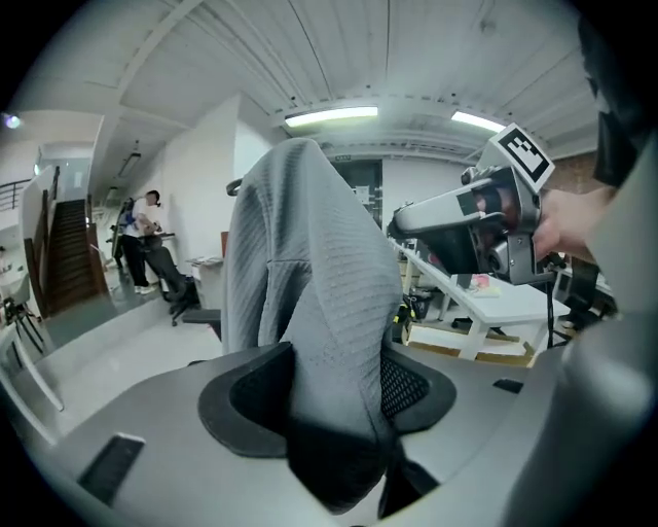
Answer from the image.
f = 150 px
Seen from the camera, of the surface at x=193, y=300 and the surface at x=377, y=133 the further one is the surface at x=377, y=133.
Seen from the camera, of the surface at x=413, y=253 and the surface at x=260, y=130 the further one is the surface at x=260, y=130.
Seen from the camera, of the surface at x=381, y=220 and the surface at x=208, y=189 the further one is the surface at x=381, y=220.
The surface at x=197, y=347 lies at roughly 114 cm from the camera.
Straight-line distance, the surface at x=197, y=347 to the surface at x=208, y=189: 186 cm.
